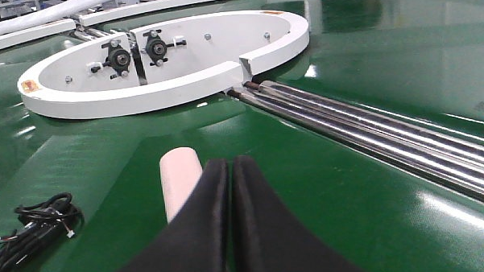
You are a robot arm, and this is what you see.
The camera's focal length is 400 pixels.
[request] How far is the broom at (179, 177) beyond where the jaws currently end, along the gripper axis?
1. 0.517 m
2. 0.321 m
3. 0.124 m
4. 0.200 m
[reply] 4
[request] How should I move, left or right, to get my gripper in line with the broom at (179, 177)?
1. right
2. left
[reply] 2
